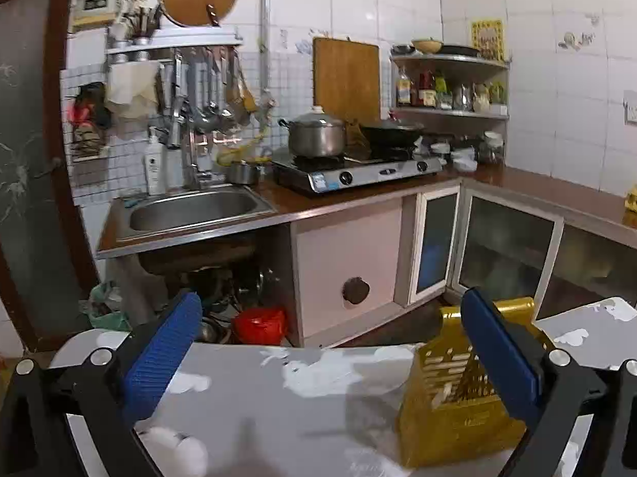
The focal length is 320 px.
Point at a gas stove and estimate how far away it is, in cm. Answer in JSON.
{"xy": [358, 166], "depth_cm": 119.7}
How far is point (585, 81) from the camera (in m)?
1.20
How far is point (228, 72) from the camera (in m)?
1.26
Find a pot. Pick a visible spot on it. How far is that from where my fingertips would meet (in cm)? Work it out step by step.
Where the fingertips would meet: at (328, 285), depth ≈ 13.1 cm
Pot: at (316, 134), depth ≈ 119.5 cm
Ahead = object depth − fingertip depth = 119.5 − 13.1 = 106.4 cm
Right of the fingertips ≈ -4.8 cm
Down from the fingertips ≈ -29.6 cm
Straight-line distance = √(ahead² + right² + down²) = √(106.4² + (-4.8)² + (-29.6)²) = 110.5 cm
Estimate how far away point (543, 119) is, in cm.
149.0
